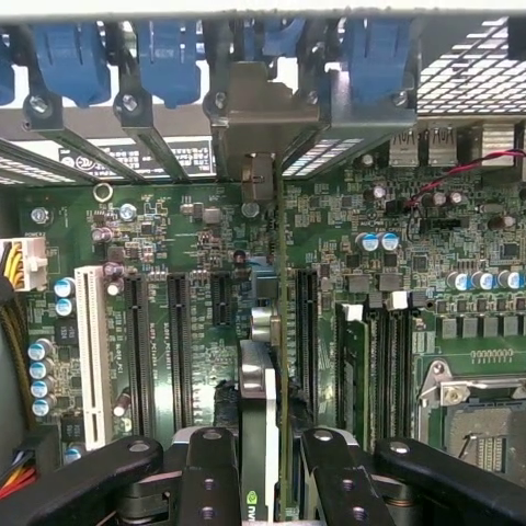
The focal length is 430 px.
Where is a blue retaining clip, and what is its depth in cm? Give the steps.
Location: (172, 55)
Opposite edges: (138, 65), (195, 61)
Size in pixels = sqrt((195 - 138)**2 + (65 - 61)**2) = 57 px
True size ~ 1.1 cm
Distance = focal length * true size / size in pixels = 430 * 1.1 / 57 = 8.3 cm
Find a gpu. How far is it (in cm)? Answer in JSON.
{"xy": [261, 384], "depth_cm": 13.1}
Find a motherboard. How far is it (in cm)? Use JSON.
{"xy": [414, 252], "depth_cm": 21.2}
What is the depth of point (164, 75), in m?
0.086
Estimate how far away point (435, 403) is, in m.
0.217
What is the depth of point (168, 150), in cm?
13.3
